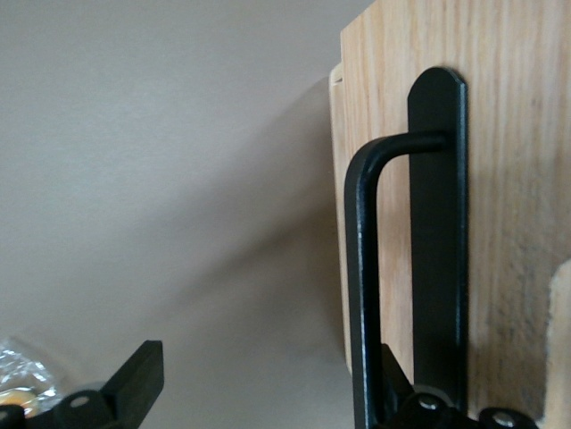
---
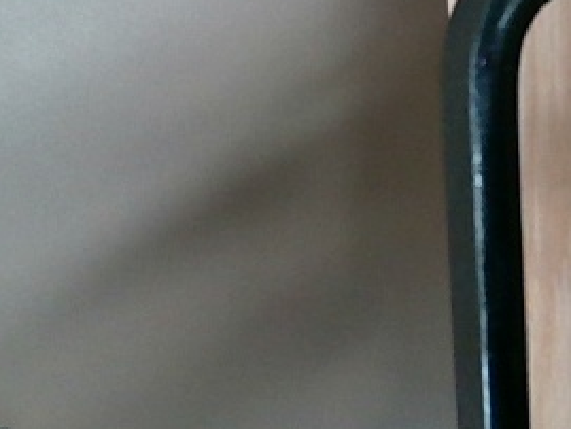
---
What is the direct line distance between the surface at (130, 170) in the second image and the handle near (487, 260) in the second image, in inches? about 10.4 inches
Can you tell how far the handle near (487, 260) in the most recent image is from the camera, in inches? about 4.5 inches
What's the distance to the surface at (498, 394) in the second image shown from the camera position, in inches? about 4.6 inches
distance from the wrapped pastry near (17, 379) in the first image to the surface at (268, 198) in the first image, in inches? about 12.0 inches
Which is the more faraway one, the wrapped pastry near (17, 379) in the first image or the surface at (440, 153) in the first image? the wrapped pastry near (17, 379) in the first image
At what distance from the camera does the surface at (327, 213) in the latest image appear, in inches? about 14.9 inches
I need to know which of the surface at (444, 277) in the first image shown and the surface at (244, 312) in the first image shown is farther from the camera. the surface at (244, 312) in the first image shown
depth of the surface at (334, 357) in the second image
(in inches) about 15.7 inches
